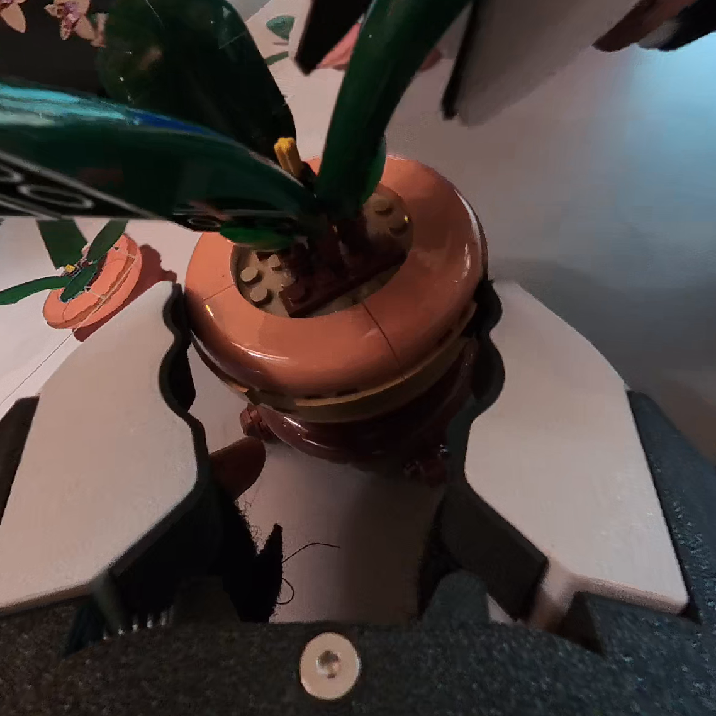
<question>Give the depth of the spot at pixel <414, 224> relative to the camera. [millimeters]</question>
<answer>about 123 millimeters</answer>
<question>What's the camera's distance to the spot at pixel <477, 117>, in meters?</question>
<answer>about 0.088 meters</answer>
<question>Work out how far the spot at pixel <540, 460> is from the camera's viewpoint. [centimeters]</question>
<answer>about 7.9 centimeters</answer>
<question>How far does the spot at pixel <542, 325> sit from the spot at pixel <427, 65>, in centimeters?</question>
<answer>about 23.2 centimeters</answer>
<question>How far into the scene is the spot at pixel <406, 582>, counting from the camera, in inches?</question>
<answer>about 6.0 inches</answer>
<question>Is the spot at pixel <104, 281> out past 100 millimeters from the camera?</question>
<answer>yes</answer>
